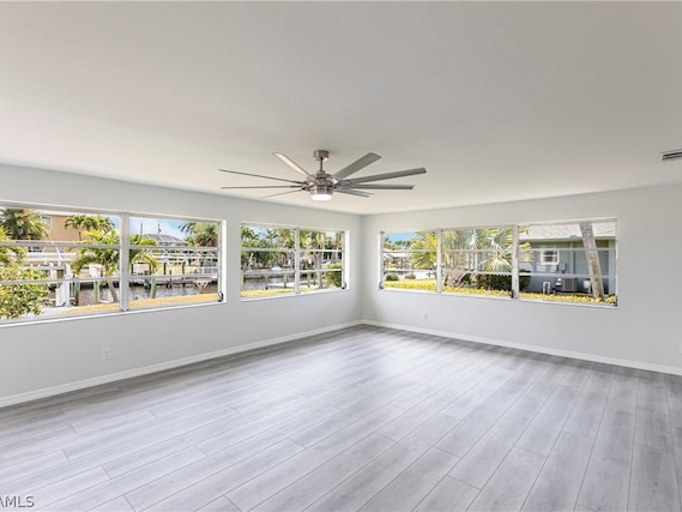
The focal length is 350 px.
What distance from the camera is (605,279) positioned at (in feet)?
17.1

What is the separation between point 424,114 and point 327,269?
16.9 ft

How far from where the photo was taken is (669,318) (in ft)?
15.2

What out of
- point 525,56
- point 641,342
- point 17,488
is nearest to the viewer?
point 525,56

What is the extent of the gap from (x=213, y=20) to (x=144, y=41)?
38cm

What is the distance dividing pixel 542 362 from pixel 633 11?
4777 mm

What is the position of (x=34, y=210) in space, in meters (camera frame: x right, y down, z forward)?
(-3.39, -0.50, 3.78)

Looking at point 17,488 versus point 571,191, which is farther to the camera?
point 571,191

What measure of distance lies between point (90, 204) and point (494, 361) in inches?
223

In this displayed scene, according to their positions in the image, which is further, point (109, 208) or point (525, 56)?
point (109, 208)

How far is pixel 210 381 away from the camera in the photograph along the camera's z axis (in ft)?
13.7

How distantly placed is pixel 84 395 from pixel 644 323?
6943mm

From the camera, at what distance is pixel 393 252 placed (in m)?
7.58

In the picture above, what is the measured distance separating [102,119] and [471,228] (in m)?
5.71

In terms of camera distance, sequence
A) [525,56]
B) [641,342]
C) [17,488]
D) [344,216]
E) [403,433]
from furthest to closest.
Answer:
[344,216], [641,342], [403,433], [17,488], [525,56]

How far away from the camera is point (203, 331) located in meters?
5.05

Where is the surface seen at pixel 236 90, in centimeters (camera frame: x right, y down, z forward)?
(-59, -94, 197)

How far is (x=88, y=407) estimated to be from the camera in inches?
135

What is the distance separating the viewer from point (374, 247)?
765 centimetres

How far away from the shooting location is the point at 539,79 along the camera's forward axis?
187 cm

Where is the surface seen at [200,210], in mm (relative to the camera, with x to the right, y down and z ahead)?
(-2042, -662, 5041)

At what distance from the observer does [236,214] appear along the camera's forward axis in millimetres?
5466

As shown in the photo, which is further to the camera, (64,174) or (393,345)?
(393,345)
